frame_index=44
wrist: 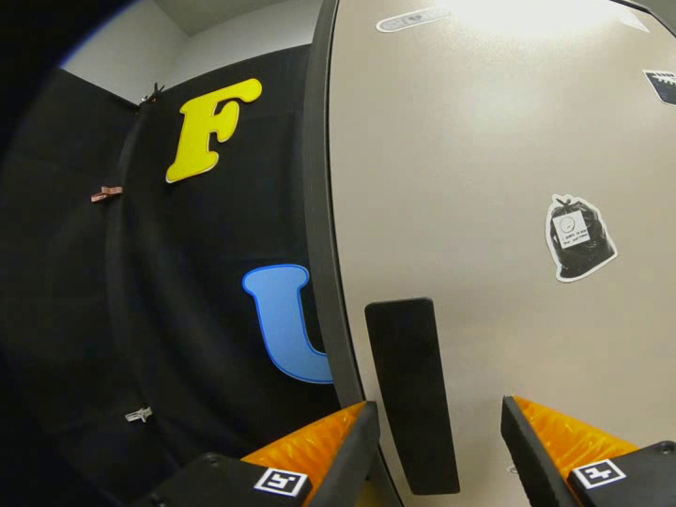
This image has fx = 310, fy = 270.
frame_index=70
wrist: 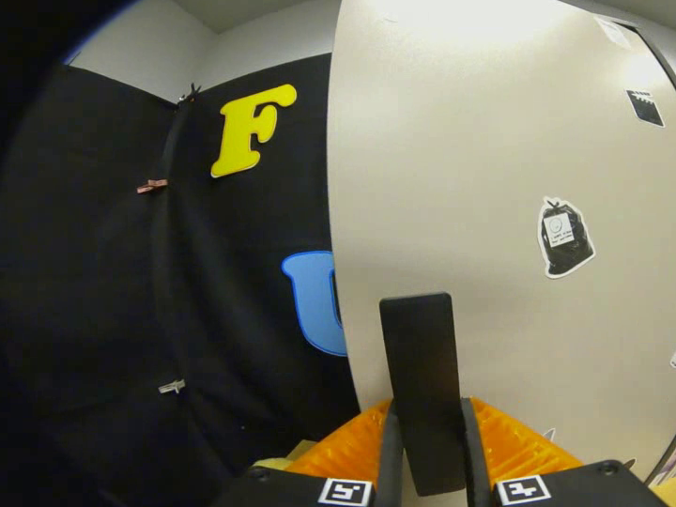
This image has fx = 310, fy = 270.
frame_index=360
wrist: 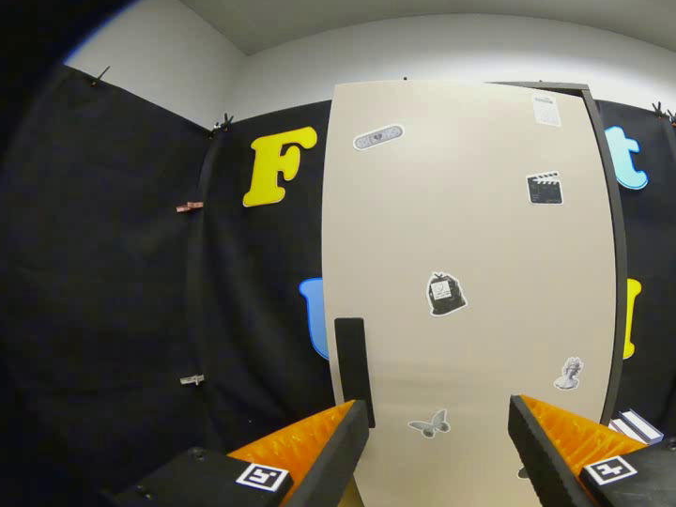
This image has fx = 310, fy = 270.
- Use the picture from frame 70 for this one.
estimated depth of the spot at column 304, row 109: 770 millimeters
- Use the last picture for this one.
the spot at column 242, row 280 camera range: 940 millimeters
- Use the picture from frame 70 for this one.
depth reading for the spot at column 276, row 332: 742 millimeters
